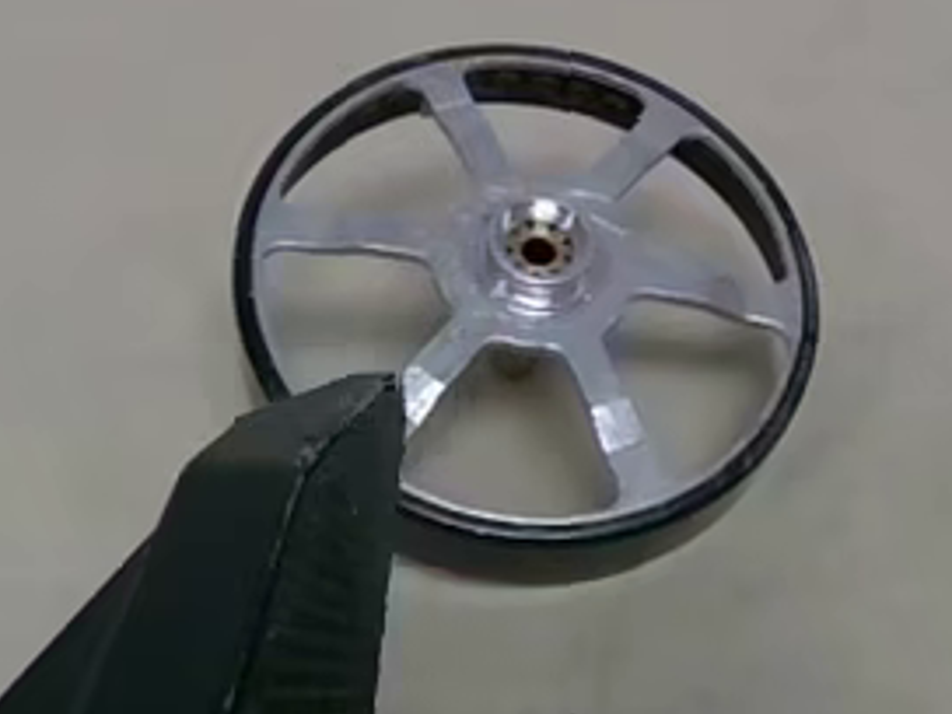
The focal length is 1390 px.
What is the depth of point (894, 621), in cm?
15.5
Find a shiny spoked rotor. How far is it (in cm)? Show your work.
Pixel: (544, 253)
Endpoints: (336, 92), (723, 497)
Span in pixels = √((723 - 336)² + (497 - 92)²) = 560 px
Actual span ≈ 7.1 cm
Distance from the camera = focal length · actual span / span in pixels = 1390 · 7.1 / 560 = 17.6 cm
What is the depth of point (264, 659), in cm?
6.6
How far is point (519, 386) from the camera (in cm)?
17.9
